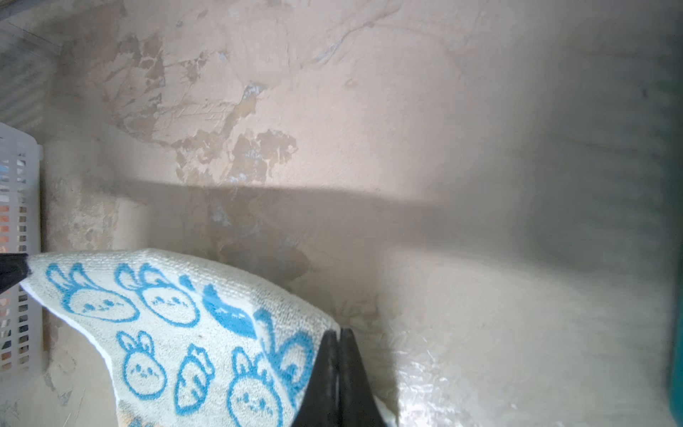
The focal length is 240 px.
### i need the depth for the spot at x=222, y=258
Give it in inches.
8.1

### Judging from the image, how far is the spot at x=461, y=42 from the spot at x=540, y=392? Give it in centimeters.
19.2

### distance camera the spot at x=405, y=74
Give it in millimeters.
159

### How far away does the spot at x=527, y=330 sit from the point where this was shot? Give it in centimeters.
13.2

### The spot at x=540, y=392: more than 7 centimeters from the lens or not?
Yep.

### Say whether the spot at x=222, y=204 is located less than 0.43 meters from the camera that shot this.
Yep.

